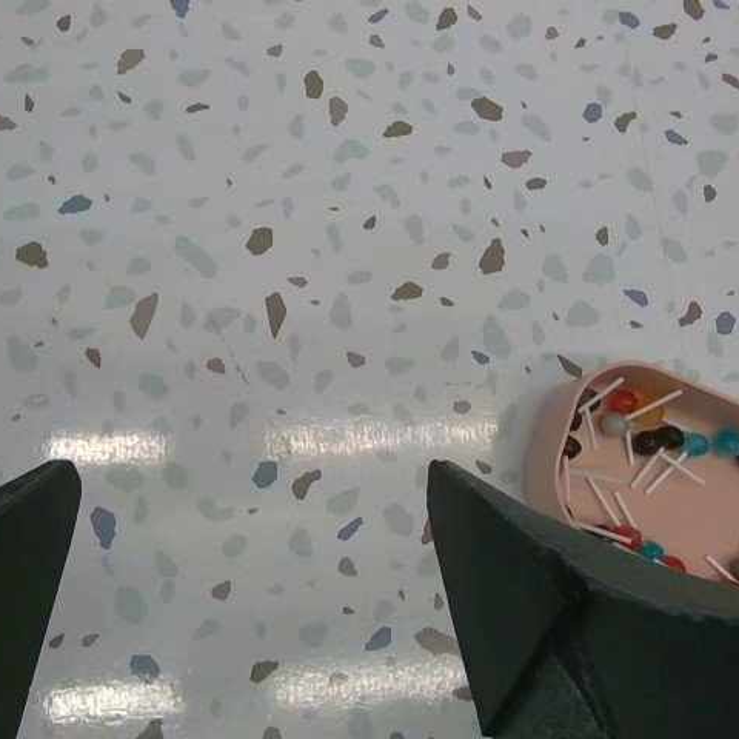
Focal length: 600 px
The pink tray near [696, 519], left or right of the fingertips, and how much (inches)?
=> It comes to 9.4 inches to the right.
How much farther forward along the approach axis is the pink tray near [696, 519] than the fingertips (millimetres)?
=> It's 77 millimetres.
